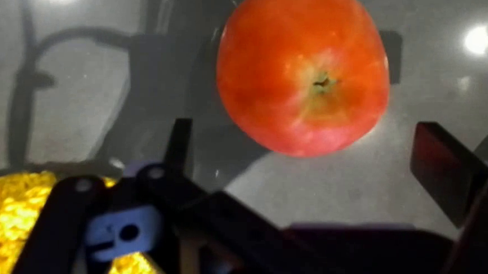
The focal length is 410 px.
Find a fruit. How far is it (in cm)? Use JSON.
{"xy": [304, 83], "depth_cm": 16.6}
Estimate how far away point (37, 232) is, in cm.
9.0
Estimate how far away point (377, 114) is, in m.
0.181
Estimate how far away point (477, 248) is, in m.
0.080
